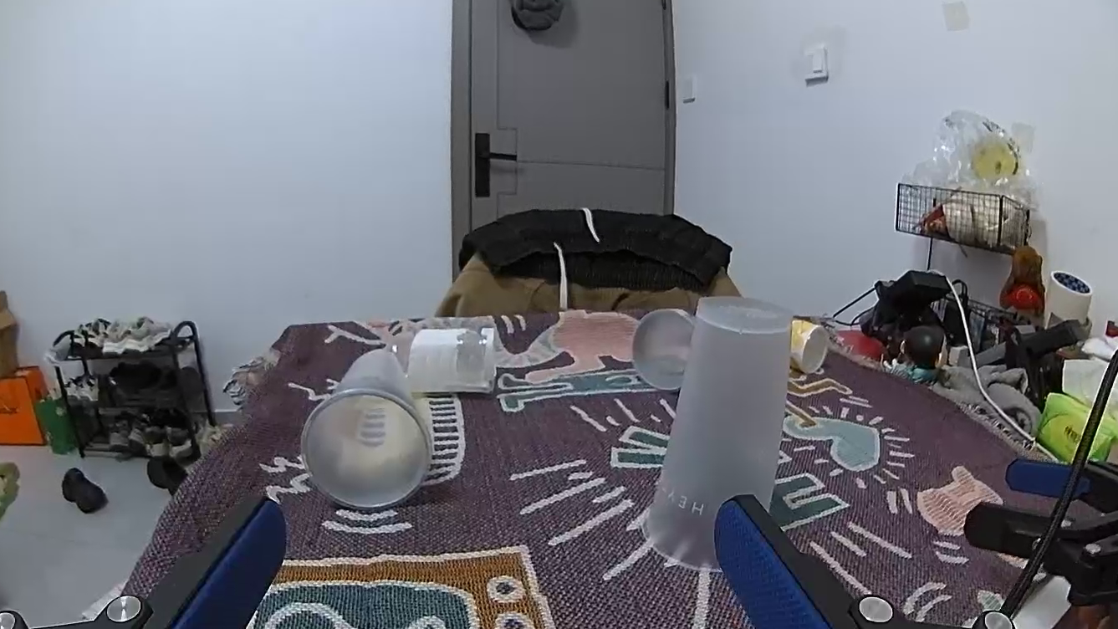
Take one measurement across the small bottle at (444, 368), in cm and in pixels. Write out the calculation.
True size: about 6.4 cm
Endpoints: (444, 329), (444, 392)
Size in pixels = 392 - 329 = 63 px
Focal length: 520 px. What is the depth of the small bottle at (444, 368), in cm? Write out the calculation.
Depth = focal length * true size / size in pixels = 520 * 6.4 / 63 = 52.8 cm
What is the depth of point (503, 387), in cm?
55.1
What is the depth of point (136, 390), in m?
1.603
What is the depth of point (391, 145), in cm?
173.5
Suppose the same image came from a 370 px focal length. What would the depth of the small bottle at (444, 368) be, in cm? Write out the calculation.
Depth = focal length * true size / size in pixels = 370 * 6.4 / 63 = 37.6 cm
